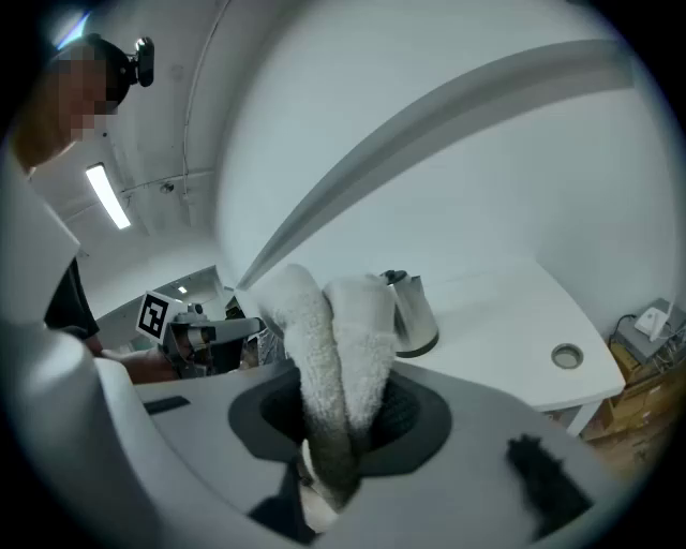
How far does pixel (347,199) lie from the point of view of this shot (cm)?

Approximately 86.1cm.

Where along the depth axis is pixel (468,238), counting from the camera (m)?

Approximately 0.557m.

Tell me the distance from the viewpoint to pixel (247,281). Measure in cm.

Approximately 275.6cm.

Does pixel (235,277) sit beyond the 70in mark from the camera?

Yes.

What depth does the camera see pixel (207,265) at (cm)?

Approximately 279.1cm.

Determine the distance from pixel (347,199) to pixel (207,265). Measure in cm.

Approximately 344.2cm.

